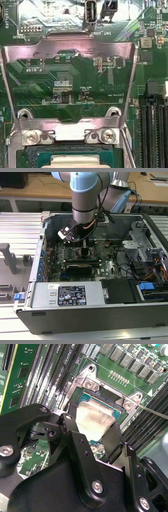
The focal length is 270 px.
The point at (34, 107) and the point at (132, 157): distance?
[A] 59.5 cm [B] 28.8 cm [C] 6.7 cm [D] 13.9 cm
C
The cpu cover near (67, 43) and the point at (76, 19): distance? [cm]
1.6 cm
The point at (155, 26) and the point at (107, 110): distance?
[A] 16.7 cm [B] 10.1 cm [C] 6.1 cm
C
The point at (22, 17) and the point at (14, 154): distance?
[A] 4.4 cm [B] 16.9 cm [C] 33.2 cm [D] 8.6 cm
D
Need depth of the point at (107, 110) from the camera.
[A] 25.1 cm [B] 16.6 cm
B
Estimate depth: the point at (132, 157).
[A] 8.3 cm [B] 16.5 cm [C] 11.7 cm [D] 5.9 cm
B
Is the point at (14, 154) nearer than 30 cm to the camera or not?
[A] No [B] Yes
B
